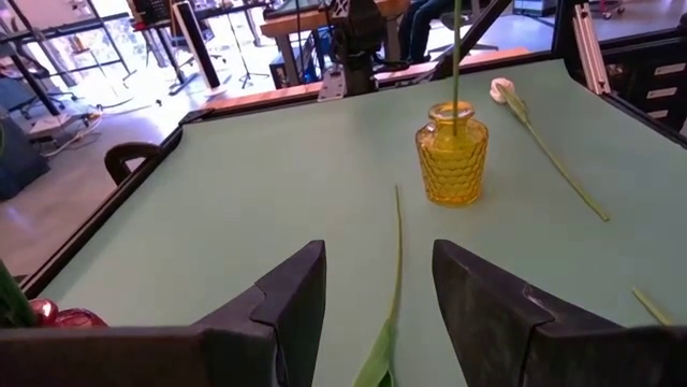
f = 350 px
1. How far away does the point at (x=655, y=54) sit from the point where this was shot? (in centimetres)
That's 58.4 cm.
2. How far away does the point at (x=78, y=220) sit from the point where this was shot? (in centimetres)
That's 209.1 cm.
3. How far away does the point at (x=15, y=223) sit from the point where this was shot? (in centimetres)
That's 222.2 cm.
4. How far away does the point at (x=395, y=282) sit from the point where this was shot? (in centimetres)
That's 30.8 cm.
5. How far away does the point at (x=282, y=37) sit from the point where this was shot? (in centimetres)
That's 180.2 cm.
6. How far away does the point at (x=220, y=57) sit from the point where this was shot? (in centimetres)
That's 359.0 cm.
